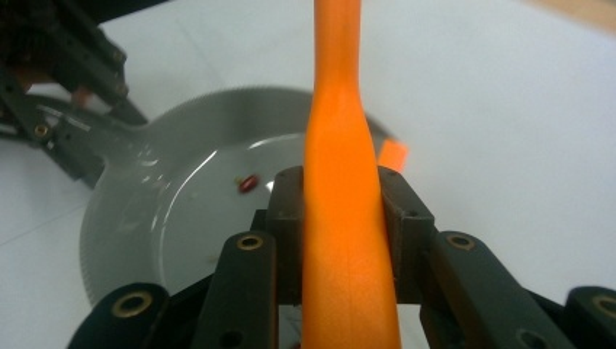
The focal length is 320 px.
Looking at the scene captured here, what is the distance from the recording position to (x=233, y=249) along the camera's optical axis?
0.228 feet

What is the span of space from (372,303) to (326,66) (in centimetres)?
8.1

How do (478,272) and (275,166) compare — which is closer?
(478,272)

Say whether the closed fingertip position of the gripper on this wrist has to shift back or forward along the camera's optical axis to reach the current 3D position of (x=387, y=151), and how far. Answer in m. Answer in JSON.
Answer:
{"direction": "forward", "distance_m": 0.103}

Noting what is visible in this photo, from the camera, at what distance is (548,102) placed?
23.2cm

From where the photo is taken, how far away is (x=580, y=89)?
23.8 centimetres

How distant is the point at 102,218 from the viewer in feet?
0.667

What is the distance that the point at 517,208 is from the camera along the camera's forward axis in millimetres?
185

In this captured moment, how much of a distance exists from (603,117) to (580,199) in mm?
80

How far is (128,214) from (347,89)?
0.167m

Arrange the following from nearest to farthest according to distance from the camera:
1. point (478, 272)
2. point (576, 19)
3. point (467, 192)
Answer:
point (478, 272), point (467, 192), point (576, 19)

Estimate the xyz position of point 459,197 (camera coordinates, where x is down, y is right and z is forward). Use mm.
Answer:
(13, 94, 192)

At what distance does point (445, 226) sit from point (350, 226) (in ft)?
0.402

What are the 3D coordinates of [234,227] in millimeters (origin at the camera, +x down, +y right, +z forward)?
(32, -44, 193)

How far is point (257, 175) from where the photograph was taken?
0.214 m

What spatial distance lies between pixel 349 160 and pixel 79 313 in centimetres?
17.5

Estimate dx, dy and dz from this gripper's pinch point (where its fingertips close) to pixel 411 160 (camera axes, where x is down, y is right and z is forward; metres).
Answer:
(-0.018, 0.061, 0.099)

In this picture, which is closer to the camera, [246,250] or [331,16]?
[246,250]

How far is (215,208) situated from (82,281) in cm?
8.5

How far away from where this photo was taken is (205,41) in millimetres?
312

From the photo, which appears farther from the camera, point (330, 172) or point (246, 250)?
point (330, 172)

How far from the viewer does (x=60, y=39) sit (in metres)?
0.202

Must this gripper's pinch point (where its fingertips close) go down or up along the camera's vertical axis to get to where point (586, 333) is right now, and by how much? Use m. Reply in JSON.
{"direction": "down", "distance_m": 0.019}

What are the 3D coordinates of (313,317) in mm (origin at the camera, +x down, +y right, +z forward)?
(32, 1, 71)

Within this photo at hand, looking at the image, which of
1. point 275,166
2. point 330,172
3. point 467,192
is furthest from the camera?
point 275,166

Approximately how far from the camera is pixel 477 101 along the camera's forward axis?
23.8 centimetres

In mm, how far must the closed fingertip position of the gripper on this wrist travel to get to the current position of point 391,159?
112
